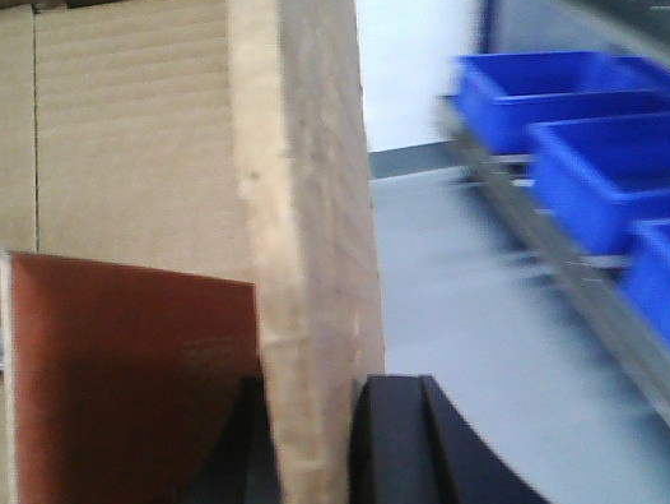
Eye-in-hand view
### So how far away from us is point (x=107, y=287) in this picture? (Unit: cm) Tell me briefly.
Relative to the camera, point (x=107, y=287) sits at a depth of 13.6 cm.

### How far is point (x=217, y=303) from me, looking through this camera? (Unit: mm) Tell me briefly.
Point (x=217, y=303) sits 195 mm from the camera.

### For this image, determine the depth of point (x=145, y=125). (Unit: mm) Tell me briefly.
The depth of point (x=145, y=125) is 299 mm.

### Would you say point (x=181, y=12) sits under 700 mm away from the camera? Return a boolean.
true

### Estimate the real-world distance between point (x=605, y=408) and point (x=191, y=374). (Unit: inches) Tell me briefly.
From point (x=605, y=408) to point (x=191, y=374) it is 41.5 in.

